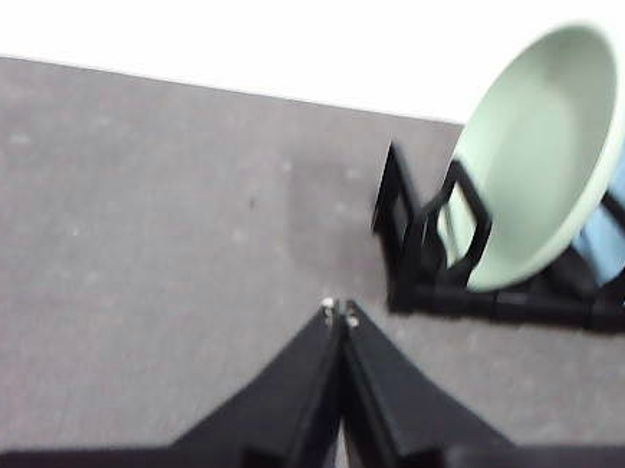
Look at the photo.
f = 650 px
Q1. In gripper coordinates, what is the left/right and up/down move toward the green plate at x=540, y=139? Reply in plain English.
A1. The sideways and vertical offset from the gripper's axis to the green plate at x=540, y=139 is 15.1 centimetres right and 6.5 centimetres down.

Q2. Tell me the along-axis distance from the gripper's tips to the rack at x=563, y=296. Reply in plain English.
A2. Along where the gripper points, the separation between its tips and the rack at x=563, y=296 is 31.1 centimetres.

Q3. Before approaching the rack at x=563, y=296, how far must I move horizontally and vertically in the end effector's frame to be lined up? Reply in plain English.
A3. The sideways and vertical offset from the gripper's axis to the rack at x=563, y=296 is 16.5 centimetres right and 17.1 centimetres down.

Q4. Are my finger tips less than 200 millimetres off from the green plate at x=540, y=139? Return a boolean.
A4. False

